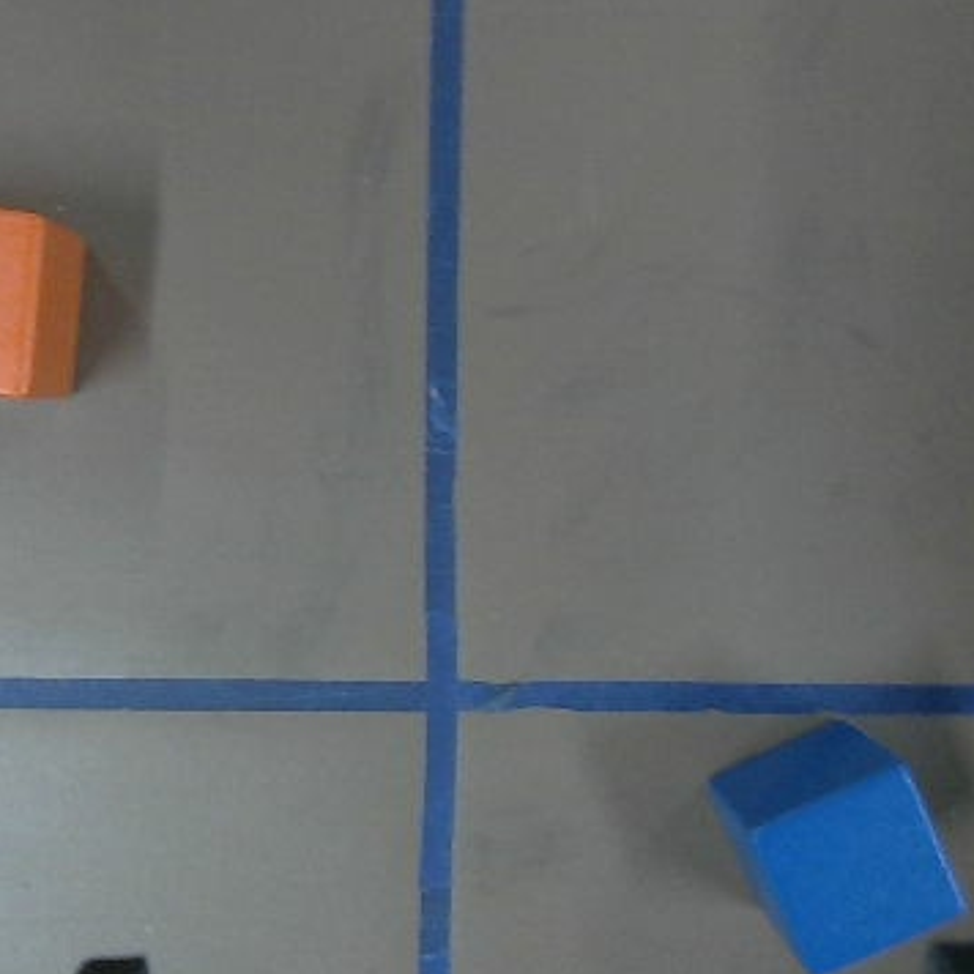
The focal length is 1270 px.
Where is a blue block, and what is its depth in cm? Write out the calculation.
Pixel: (827, 819)
Opposite edges: (793, 742), (884, 951)
Span in pixels = sqrt((884 - 793)**2 + (951 - 742)**2) = 228 px
Real span ~ 6.6 cm
Distance from the camera = focal length * real span / span in pixels = 1270 * 6.6 / 228 = 36.8 cm
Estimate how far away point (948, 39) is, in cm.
38.8
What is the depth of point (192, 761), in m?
0.40
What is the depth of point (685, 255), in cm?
39.1
